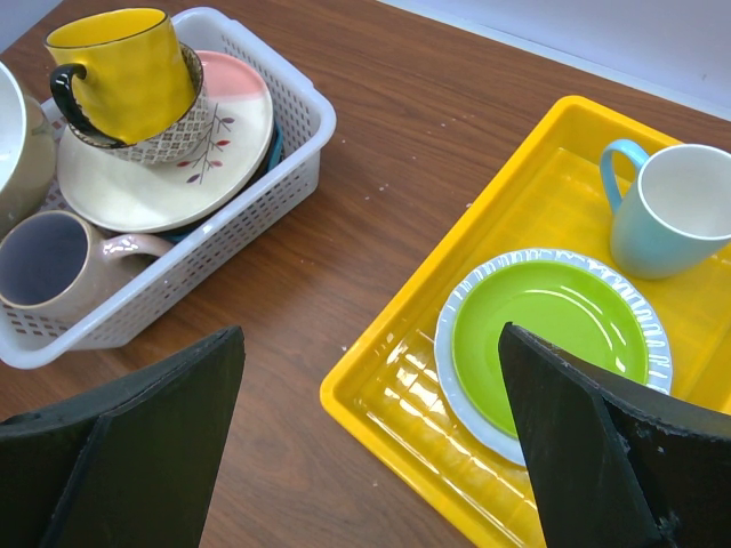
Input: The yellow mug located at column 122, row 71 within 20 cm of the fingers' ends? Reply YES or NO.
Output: NO
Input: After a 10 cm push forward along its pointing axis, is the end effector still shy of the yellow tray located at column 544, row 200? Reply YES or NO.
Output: YES
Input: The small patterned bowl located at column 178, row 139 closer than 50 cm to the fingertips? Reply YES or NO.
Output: YES
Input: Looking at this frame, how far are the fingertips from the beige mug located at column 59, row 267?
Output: 33.7 cm
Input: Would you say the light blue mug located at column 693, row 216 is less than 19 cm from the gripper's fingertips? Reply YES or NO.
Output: NO
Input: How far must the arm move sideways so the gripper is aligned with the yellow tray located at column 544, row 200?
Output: right by 17.2 cm
